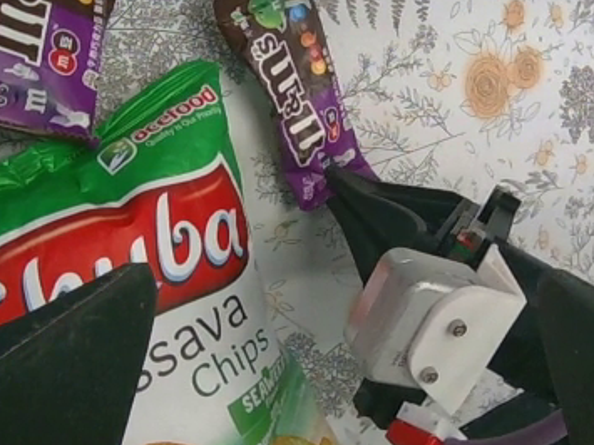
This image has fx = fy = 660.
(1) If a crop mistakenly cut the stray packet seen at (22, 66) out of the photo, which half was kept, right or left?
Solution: Right
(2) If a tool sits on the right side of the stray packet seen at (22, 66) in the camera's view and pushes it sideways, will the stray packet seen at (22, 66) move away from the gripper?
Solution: Yes
